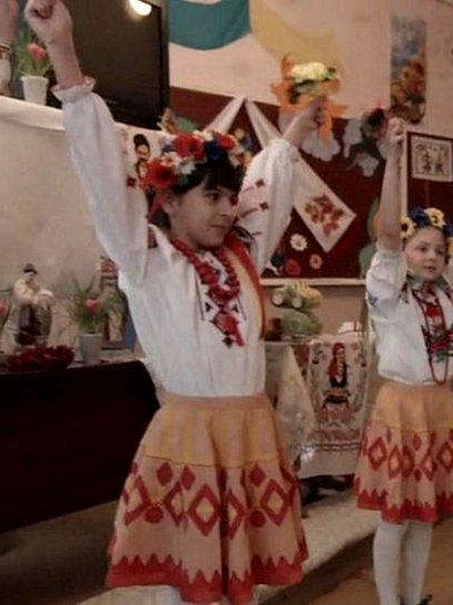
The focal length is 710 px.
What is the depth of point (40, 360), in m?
2.051
